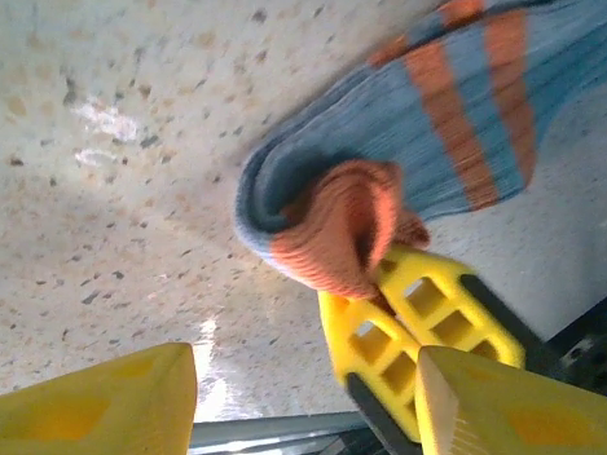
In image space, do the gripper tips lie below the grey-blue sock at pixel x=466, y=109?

yes

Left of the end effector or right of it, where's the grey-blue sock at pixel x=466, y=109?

right

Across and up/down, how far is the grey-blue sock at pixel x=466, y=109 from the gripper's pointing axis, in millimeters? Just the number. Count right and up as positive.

(45, 28)

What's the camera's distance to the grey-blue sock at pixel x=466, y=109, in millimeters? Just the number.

142

